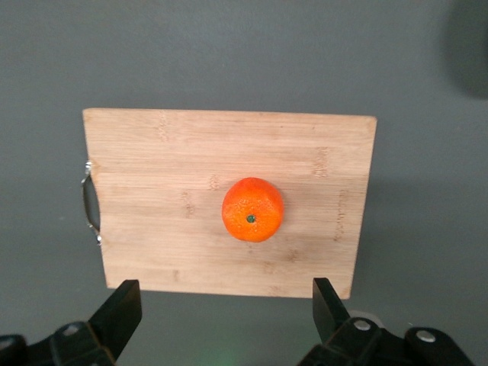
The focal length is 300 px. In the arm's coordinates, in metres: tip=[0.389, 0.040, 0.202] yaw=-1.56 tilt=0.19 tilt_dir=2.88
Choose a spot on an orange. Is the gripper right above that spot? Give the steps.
Orange: at (253, 209)
Spot straight below the gripper: (242, 209)
Error right in the picture ≈ 0.011 m
Error up in the picture ≈ 0.001 m
Picture right, in the arm's axes = (cos(yaw), sin(yaw)) = (cos(-1.56), sin(-1.56)) = (0.011, -1.000)
Picture up, in the arm's axes = (-sin(yaw), cos(yaw)) = (1.000, 0.011)
Move = error right × picture right + error up × picture up = 0.011 × (0.011, -1.000) + 0.001 × (1.000, 0.011) = (0.001, -0.011) m
Goal = tip + move = (0.389, 0.040) + (0.001, -0.011) = (0.390, 0.029) m
Length of the move = √(0.001² + (-0.011)²) = 0.011 m
Lined up (within 0.02 m)? 0.011 < 0.02, so yes
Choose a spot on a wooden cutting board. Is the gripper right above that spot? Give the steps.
Wooden cutting board: at (166, 165)
Spot straight below the gripper: (242, 209)
Error right in the picture ≈ -0.094 m
Error up in the picture ≈ 0.036 m
Picture right, in the arm's axes = (cos(yaw), sin(yaw)) = (cos(-1.56), sin(-1.56)) = (0.011, -1.000)
Picture up, in the arm's axes = (-sin(yaw), cos(yaw)) = (1.000, 0.011)
Move = error right × picture right + error up × picture up = -0.094 × (0.011, -1.000) + 0.036 × (1.000, 0.011) = (0.035, 0.094) m
Goal = tip + move = (0.389, 0.040) + (0.035, 0.094) = (0.424, 0.134) m
Length of the move = √(0.035² + 0.094²) = 0.100 m
Lined up (within 0.02 m)? 0.100 ≥ 0.02, so no
